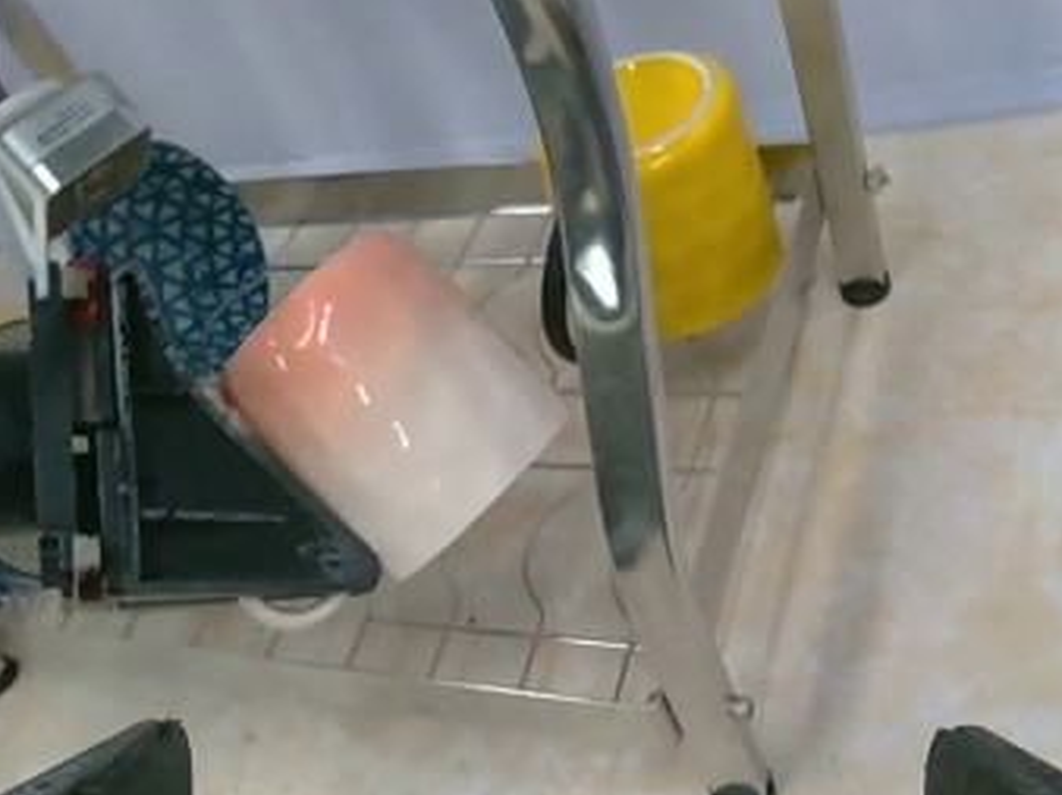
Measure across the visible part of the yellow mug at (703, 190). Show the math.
Real size ≈ 10.6 cm
Edges: (679, 54), (727, 323)
Size in the image = √((727 − 679)² + (323 − 54)²) = 273 px
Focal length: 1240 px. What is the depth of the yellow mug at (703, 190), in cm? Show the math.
Depth = focal length × real size / size in the image = 1240 × 10.6 / 273 = 48.1 cm
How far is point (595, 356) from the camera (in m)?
0.309
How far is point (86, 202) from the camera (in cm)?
36.6
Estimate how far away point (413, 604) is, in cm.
54.4
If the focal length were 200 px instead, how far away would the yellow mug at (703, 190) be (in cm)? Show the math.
Depth = focal length × real size / size in the image = 200 × 10.6 / 273 = 7.8 cm
